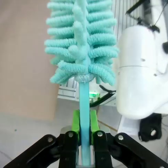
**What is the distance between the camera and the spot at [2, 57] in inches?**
15.7

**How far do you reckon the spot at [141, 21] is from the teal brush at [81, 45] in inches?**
30.2

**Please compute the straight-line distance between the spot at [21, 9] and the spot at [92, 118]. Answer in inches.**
20.7

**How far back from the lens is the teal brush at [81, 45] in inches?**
4.1

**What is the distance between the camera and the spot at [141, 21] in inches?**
26.5

